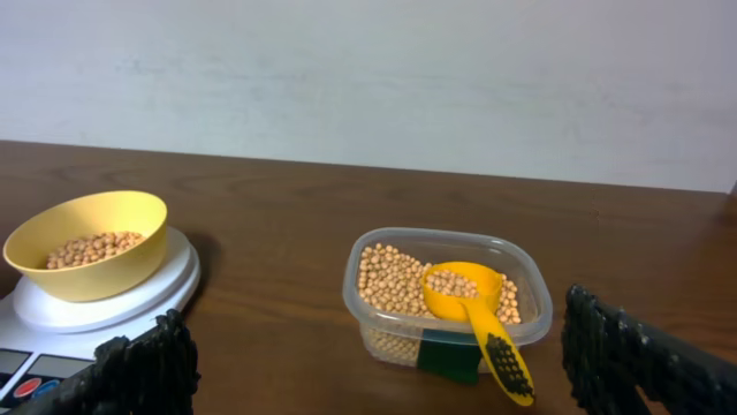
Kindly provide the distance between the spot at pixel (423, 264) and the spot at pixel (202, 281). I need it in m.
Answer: 0.229
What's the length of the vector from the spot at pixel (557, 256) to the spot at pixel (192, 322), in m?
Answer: 0.412
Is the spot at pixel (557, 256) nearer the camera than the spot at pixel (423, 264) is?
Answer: no
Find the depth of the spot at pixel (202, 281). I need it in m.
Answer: 0.388
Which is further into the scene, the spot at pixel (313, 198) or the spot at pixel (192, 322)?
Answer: spot at pixel (313, 198)
